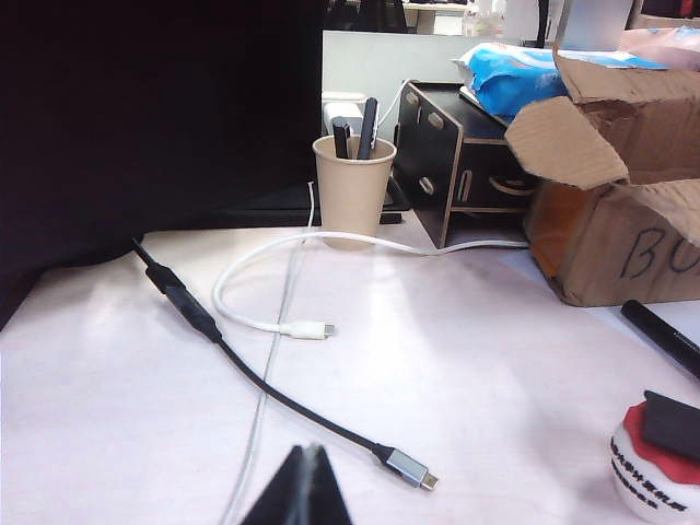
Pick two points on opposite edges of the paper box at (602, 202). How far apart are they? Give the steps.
Physical size ≈ 19.8 cm
Edge pixels: (602, 67), (602, 304)
Size in pixels = 304 − 67 = 237 px
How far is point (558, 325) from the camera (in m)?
0.388
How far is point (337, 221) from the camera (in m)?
0.460
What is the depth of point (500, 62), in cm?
46.1
